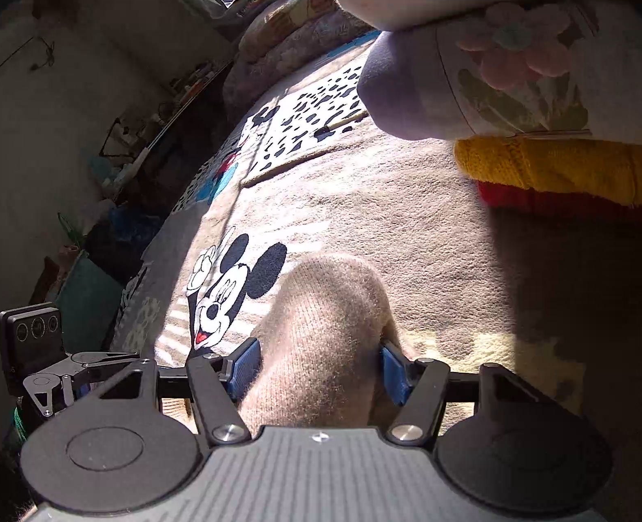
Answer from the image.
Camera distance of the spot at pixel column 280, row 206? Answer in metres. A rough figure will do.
0.38
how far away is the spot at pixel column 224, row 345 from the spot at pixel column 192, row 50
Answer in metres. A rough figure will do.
1.86
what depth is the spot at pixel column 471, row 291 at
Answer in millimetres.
173
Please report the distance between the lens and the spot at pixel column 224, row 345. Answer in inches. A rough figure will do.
12
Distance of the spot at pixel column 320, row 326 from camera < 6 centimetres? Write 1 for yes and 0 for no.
0
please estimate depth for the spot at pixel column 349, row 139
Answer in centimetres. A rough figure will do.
37
